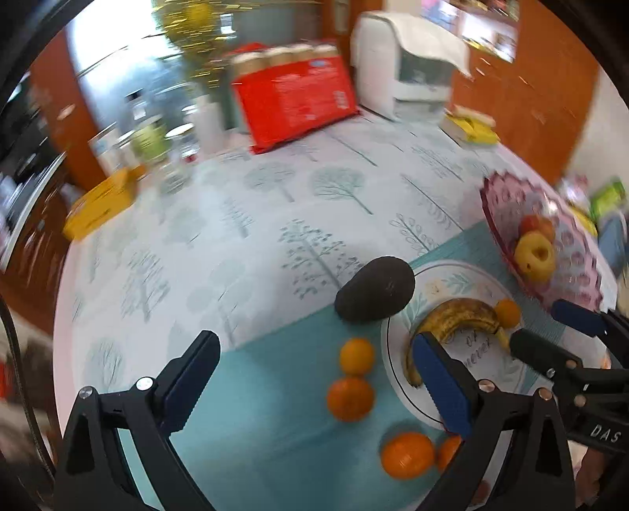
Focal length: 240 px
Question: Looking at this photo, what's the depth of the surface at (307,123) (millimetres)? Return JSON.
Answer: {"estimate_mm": 415}

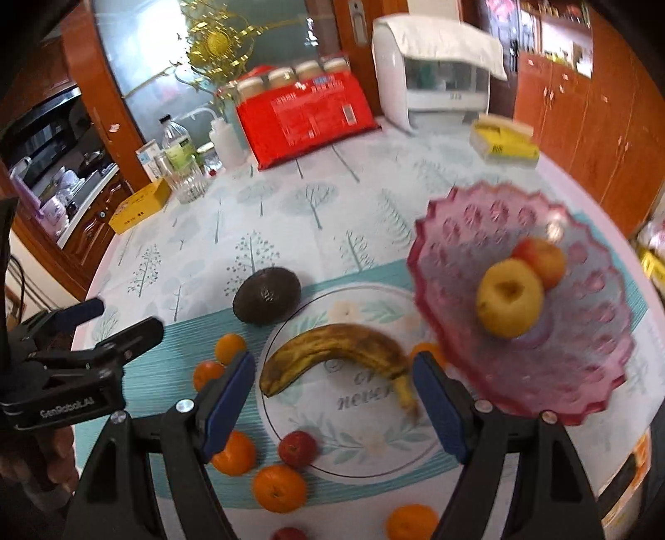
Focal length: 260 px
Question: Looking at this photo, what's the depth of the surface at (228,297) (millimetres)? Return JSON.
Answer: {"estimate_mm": 303}

